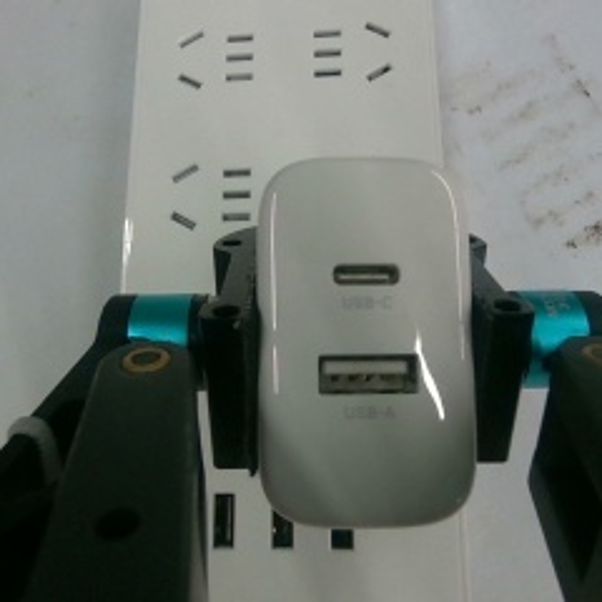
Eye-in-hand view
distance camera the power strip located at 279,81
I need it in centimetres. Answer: about 15.4 cm
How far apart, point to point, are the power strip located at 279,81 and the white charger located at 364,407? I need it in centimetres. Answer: about 10.5 cm
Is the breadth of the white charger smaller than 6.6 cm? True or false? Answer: true
